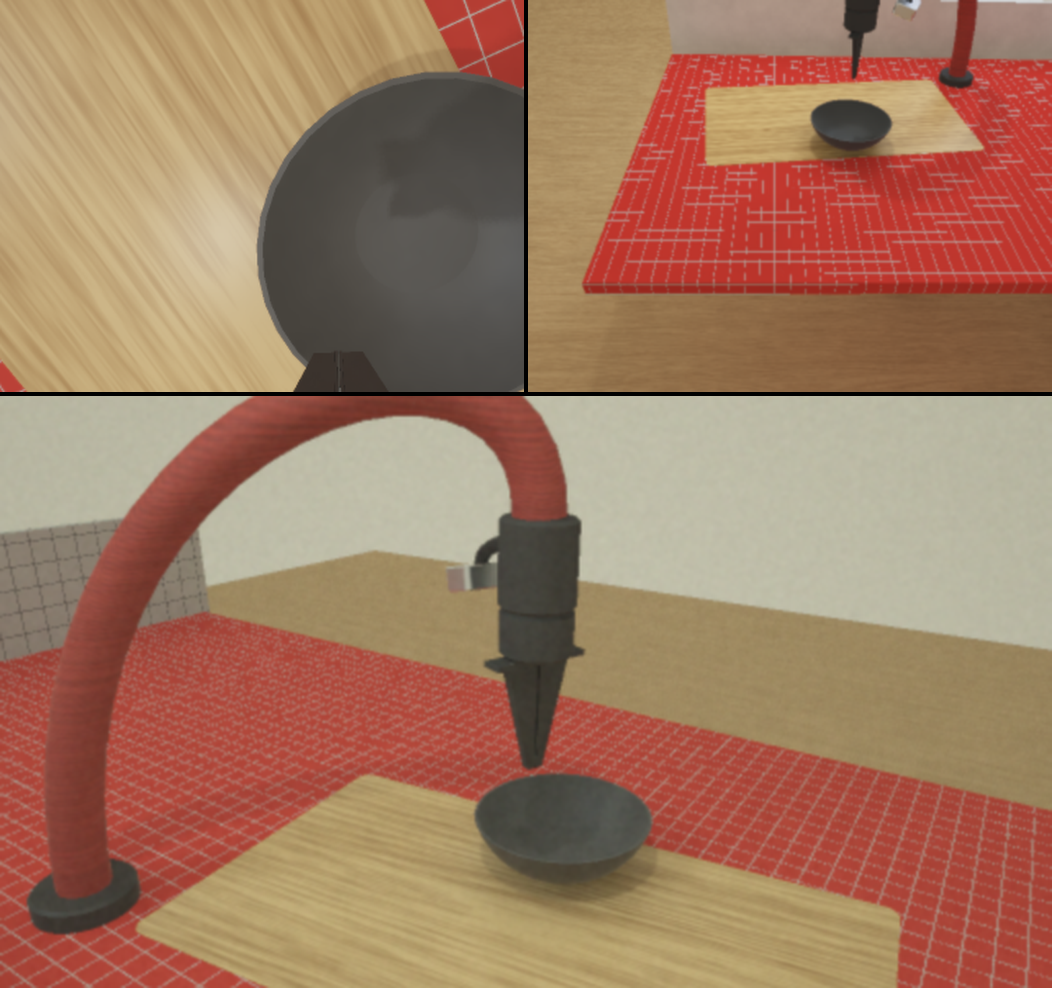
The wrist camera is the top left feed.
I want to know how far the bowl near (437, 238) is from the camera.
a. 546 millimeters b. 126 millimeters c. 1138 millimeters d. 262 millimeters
d. 262 millimeters
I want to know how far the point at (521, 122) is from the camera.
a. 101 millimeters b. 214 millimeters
b. 214 millimeters
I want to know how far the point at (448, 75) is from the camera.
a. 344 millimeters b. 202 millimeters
b. 202 millimeters
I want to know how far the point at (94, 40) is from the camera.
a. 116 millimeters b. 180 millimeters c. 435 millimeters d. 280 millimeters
d. 280 millimeters
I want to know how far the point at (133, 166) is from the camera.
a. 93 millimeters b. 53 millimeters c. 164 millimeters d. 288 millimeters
d. 288 millimeters
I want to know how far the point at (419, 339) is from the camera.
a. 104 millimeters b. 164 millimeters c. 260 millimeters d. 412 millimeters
c. 260 millimeters
